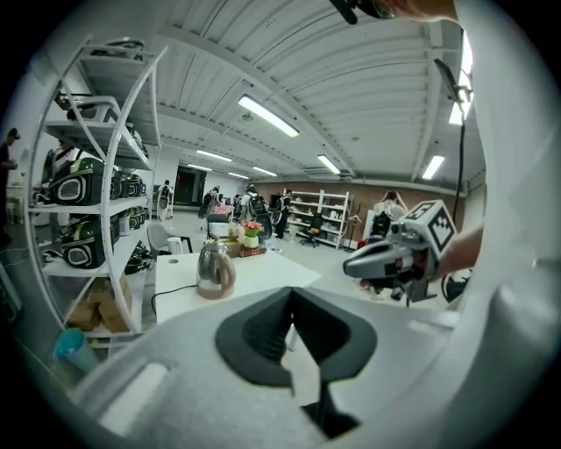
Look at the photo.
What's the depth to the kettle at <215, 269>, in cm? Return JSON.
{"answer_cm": 42.7}
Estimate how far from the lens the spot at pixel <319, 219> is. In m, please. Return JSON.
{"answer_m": 4.660}
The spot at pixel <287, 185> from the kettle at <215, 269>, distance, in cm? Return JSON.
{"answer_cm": 629.6}
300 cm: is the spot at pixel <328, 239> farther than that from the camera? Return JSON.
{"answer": true}
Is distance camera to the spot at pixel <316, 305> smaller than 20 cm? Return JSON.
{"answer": true}
